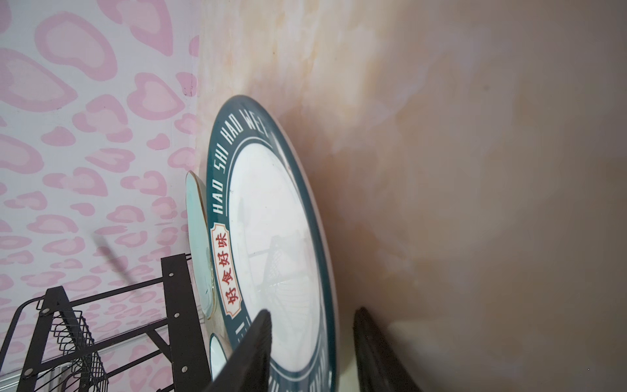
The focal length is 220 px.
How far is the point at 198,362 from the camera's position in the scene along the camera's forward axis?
0.367 metres

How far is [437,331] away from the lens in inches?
2.89

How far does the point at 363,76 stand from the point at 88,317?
0.989 m

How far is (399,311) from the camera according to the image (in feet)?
0.275

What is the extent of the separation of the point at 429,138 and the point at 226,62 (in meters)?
0.221

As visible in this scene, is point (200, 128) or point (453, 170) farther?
point (200, 128)

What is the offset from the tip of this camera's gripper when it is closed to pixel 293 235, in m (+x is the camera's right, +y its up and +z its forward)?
(-0.011, 0.030, 0.033)

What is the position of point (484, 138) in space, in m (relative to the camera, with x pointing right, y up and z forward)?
(0.046, 0.015, 0.059)

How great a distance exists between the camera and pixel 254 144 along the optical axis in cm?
14.7

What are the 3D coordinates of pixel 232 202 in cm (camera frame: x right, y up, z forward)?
(-7.4, -0.5, 20.6)

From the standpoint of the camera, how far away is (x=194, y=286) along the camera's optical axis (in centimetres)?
49.9

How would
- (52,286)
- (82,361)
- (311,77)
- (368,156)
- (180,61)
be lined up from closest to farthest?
(368,156) < (311,77) < (180,61) < (82,361) < (52,286)

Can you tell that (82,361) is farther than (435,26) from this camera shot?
Yes

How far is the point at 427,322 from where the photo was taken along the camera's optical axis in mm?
76

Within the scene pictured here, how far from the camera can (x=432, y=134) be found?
0.227ft

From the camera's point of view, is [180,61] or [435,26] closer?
[435,26]

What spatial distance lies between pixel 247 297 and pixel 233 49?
213 millimetres

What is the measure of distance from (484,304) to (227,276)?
0.711 feet

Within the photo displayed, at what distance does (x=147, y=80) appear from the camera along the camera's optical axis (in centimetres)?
32.9

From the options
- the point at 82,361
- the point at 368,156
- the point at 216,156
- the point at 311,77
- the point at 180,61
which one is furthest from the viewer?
the point at 82,361

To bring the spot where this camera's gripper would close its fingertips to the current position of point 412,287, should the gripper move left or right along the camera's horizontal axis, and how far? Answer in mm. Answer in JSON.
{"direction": "right", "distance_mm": 36}

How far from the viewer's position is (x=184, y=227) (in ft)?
1.919

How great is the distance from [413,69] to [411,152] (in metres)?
0.025

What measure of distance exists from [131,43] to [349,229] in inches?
15.02

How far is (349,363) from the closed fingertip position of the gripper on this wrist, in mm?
36

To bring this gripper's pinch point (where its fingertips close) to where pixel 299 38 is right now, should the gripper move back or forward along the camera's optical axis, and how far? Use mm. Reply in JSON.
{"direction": "forward", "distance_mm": 22}

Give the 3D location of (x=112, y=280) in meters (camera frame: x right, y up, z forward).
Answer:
(-0.549, -0.214, 0.604)
